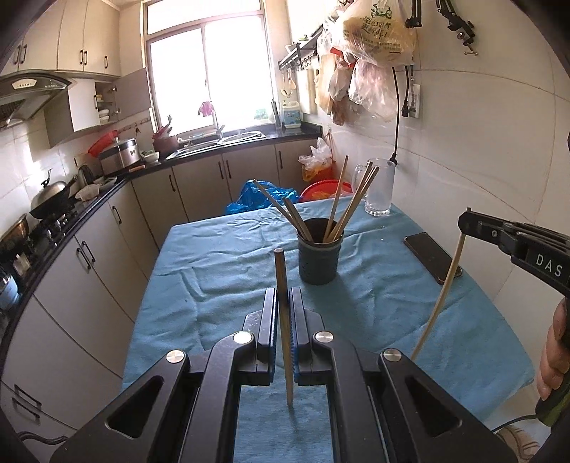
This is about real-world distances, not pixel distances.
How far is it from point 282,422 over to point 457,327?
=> Roughly 0.319 metres.
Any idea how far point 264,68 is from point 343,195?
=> Roughly 1.525 metres.
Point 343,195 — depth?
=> Roughly 1.004 metres.
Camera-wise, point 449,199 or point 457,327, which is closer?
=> Point 457,327.
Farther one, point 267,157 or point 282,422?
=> Point 267,157.
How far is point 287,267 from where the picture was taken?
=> Roughly 0.449 metres.
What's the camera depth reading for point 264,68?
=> Roughly 1.559 metres.
